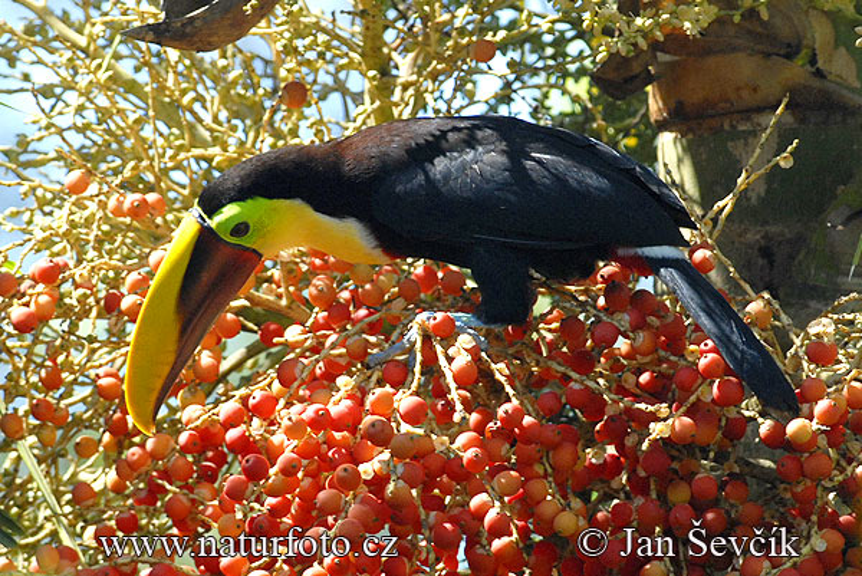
Q1. Is the toucan at (441,220)'s width under 0.07 meters? Write 1 for yes and 0 for no.
A1. 0

Q2. Estimate depth: the toucan at (441,220). (Unit: meters) A rough figure will do. Just the number.
A2. 1.2

